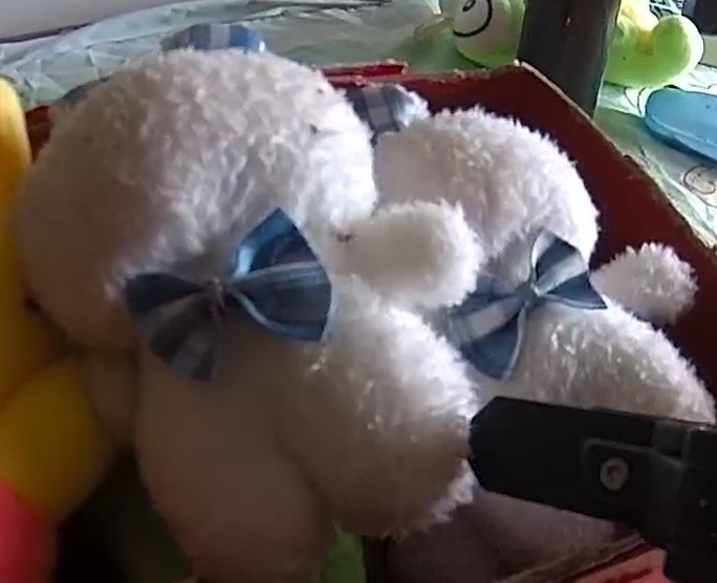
- pixel of the black bar: (506, 444)
- pixel (148, 239) camera depth: 0.150 metres
